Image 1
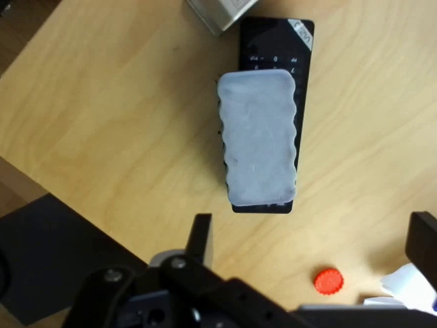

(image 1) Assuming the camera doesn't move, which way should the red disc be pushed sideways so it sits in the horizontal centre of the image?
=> Left.
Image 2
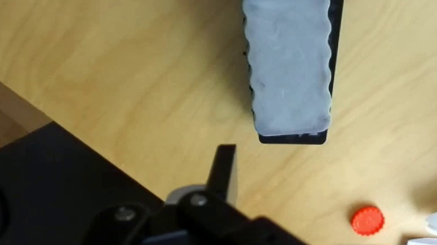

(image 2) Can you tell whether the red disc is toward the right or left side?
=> Right.
